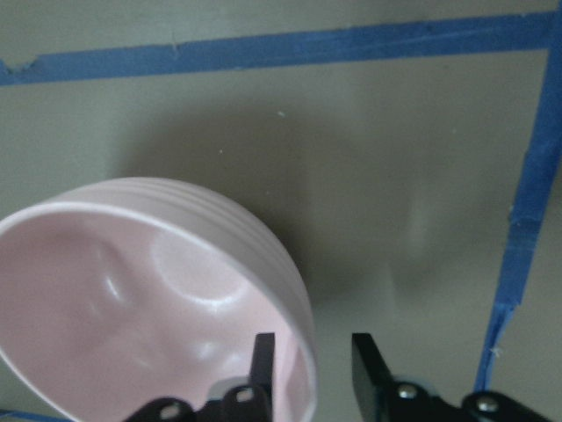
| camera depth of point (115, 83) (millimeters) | 147 |
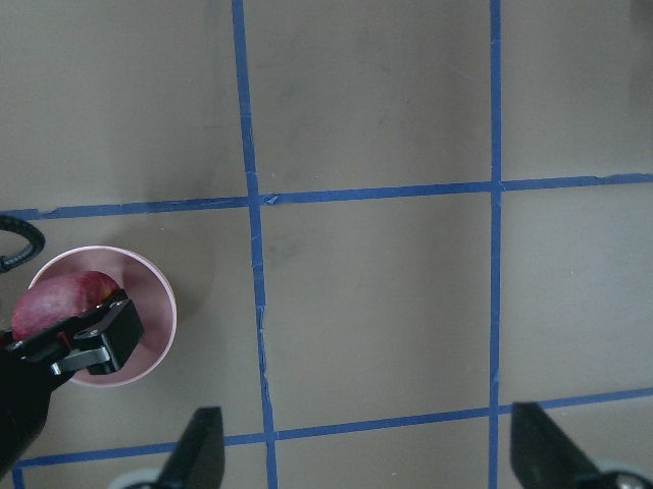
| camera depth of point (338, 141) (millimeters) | 438 |
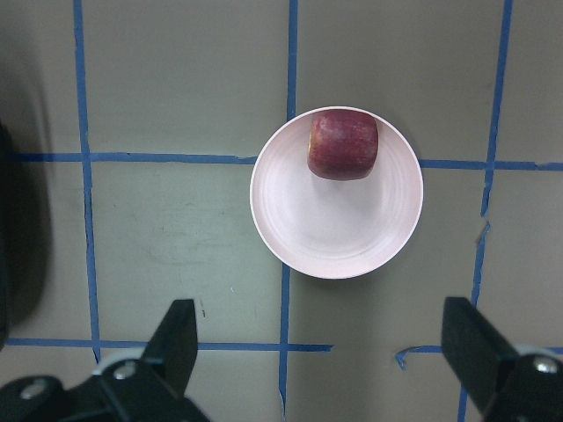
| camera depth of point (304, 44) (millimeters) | 466 |
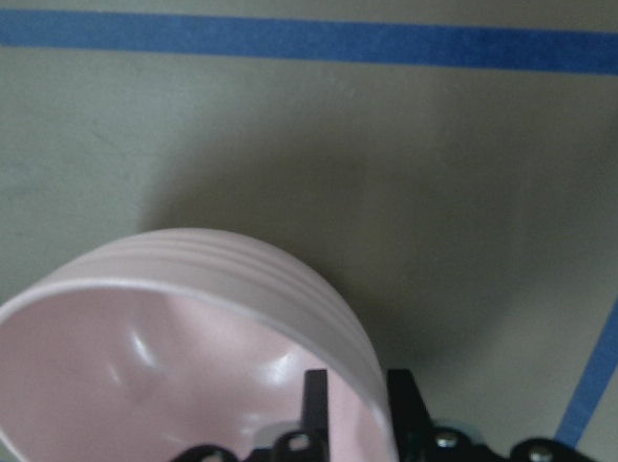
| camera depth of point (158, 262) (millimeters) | 115 |
